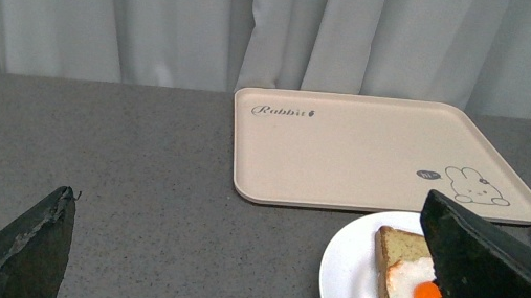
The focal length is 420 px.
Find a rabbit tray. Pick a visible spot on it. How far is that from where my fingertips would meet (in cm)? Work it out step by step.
Where the fingertips would meet: at (242, 213), depth: about 10.2 cm
Rabbit tray: at (353, 144), depth: about 60.0 cm
Forward = object depth - fingertip depth = 60.0 - 10.2 = 49.8 cm
Right of the fingertips: about 20.3 cm
Down from the fingertips: about 0.6 cm
Distance = sqrt(forward^2 + right^2 + down^2) = sqrt(49.8^2 + 20.3^2 + 0.6^2) = 53.8 cm
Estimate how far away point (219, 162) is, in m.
0.55
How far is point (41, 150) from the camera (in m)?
0.55
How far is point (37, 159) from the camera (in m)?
0.53
